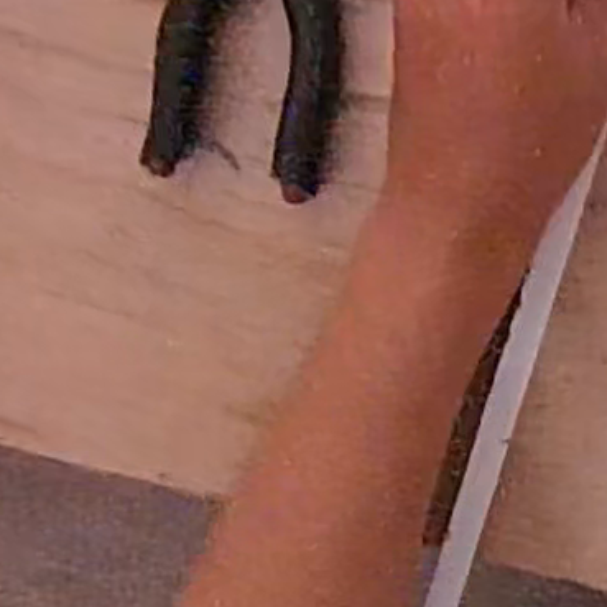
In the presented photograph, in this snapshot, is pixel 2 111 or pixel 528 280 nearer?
pixel 528 280

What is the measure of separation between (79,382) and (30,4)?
5.21 inches

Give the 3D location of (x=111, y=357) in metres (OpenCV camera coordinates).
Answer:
(-0.068, 0.020, 0.430)

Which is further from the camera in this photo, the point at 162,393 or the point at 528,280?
the point at 162,393

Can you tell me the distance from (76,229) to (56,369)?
0.165ft

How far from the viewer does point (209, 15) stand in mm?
406

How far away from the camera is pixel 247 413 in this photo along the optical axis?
42.2cm

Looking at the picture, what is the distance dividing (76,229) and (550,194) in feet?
0.557

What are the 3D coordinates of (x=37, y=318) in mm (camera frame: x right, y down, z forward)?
(-95, 6, 435)

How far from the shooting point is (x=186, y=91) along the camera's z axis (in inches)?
16.14

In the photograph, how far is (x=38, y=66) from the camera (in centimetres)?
43.5

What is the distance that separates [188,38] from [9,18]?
71 mm

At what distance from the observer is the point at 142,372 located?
0.428 m

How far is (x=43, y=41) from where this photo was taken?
1.419 ft

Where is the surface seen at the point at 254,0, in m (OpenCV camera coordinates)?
(-0.015, -0.099, 0.404)

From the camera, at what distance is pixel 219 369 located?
0.425 meters

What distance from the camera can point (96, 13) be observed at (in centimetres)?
42.9

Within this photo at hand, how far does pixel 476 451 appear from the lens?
1.274 ft

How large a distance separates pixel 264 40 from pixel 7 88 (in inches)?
3.81

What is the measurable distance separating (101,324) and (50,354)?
2.1 cm
